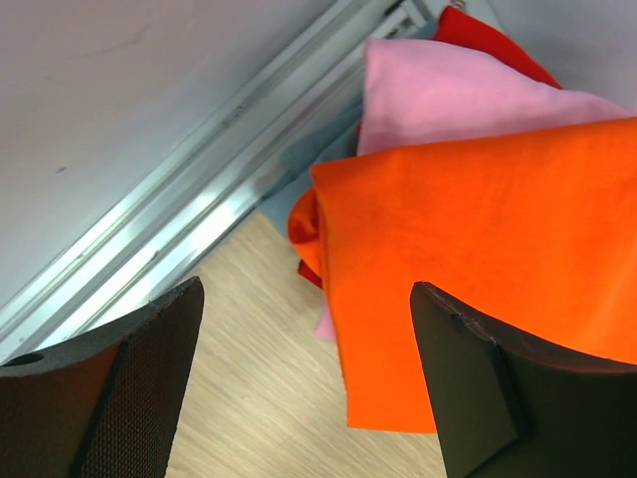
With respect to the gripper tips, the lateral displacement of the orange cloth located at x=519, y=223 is 11.6 cm right.
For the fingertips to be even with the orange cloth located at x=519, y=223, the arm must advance 6.4 cm.
